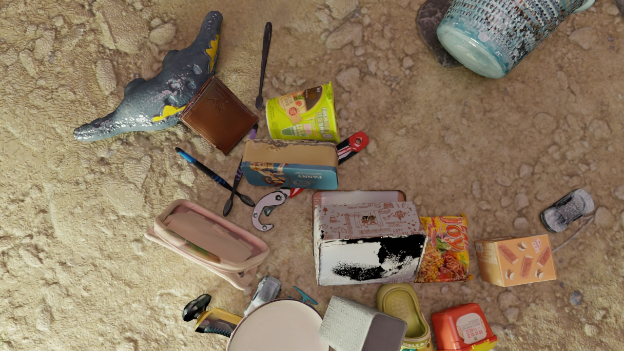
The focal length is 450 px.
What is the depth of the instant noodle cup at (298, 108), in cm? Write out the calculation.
Edge pixels: (265, 113), (336, 113)
True size: about 12.9 cm
Apparent size = 336 - 265 = 71 px
Distance from the camera = focal length * true size / apparent size = 450 * 12.9 / 71 = 81.8 cm
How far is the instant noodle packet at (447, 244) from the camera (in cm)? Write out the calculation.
Edge pixels: (443, 215), (443, 282)
True size: about 12.1 cm
Apparent size = 282 - 215 = 67 px
Distance from the camera = focal length * true size / apparent size = 450 * 12.1 / 67 = 81.3 cm
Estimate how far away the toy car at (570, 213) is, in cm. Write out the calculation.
Edge pixels: (544, 225), (591, 195)
True size: about 10.4 cm
Apparent size = sqrt((591 - 544)^2 + (225 - 195)^2) = 56 px
Distance from the camera = focal length * true size / apparent size = 450 * 10.4 / 56 = 83.6 cm
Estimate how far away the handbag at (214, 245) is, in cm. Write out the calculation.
Edge pixels: (159, 214), (258, 268)
True size: about 18.1 cm
Apparent size = sqrt((258 - 159)^2 + (268 - 214)^2) = 113 px
Distance from the camera = focal length * true size / apparent size = 450 * 18.1 / 113 = 72.1 cm
